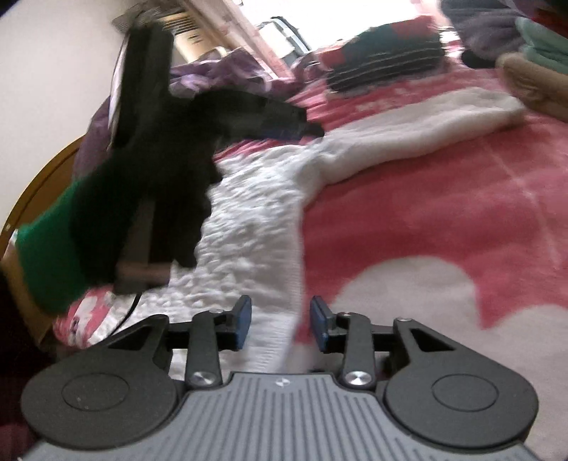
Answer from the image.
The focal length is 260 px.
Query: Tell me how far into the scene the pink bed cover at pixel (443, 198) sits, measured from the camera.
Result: Close to 15.1 centimetres.
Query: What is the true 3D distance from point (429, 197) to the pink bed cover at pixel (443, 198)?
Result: About 1.1 centimetres apart.
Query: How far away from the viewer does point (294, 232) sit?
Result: Depth: 21.1 centimetres.
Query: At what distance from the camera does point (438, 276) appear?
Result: Depth: 12.4 centimetres.
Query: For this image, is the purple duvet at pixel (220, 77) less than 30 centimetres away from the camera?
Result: No
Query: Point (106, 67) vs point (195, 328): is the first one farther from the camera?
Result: Yes
